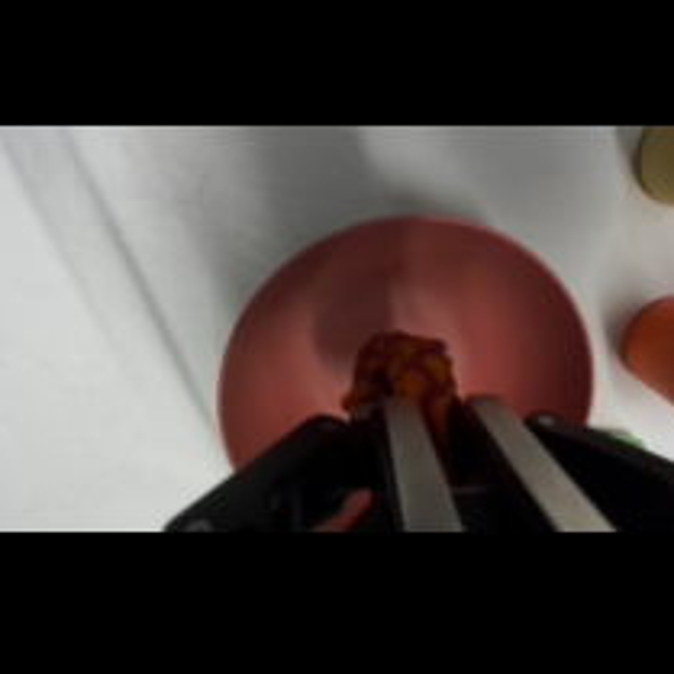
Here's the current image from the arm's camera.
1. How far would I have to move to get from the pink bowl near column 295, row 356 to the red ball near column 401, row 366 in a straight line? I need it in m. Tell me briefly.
Close to 0.107 m.
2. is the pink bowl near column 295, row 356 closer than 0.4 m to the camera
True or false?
true
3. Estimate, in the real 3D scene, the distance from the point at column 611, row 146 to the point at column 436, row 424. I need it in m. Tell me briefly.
0.199 m or so.
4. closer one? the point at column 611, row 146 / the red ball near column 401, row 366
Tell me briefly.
The red ball near column 401, row 366, it seems.
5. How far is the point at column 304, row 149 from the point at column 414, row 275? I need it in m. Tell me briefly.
About 0.091 m apart.
